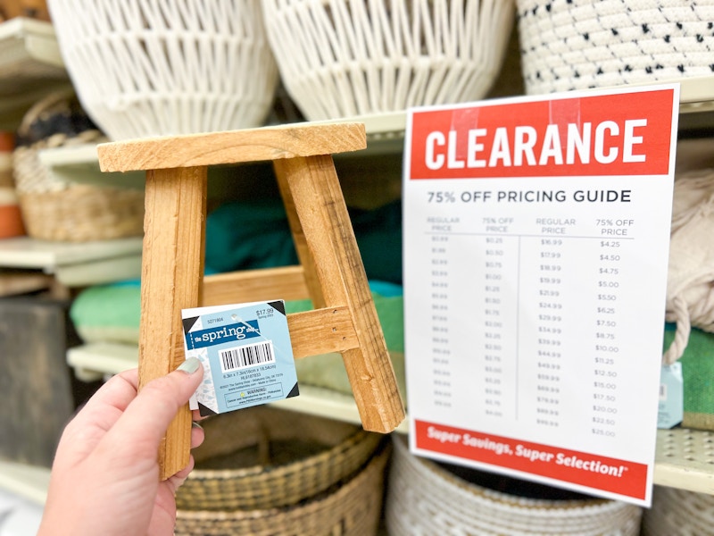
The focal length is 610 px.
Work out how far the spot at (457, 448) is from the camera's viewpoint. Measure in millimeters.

~438 mm

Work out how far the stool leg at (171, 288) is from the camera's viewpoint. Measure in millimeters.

~326 mm

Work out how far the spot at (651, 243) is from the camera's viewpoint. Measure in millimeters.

~360 mm

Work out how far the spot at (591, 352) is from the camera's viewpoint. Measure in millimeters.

~386 mm

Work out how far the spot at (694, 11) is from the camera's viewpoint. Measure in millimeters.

~346 mm

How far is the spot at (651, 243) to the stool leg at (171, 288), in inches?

~10.9 in

